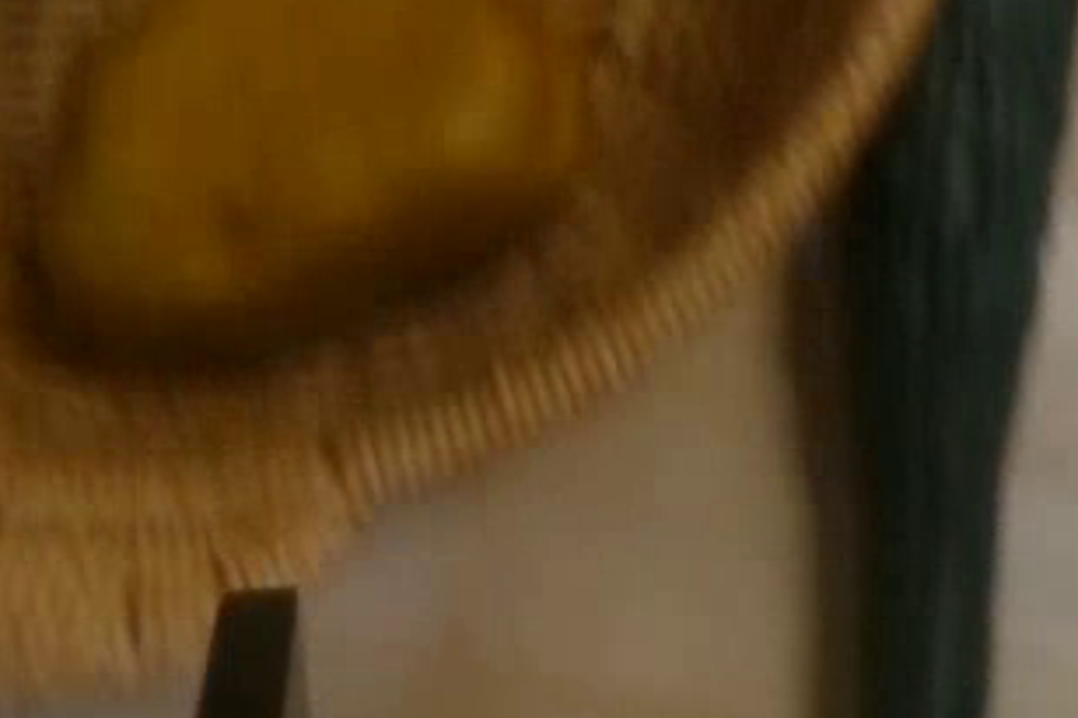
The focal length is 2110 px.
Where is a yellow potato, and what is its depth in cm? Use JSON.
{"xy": [323, 131], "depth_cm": 32.6}
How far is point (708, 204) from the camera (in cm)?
34.5
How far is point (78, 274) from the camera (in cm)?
33.7
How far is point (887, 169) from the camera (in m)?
0.348
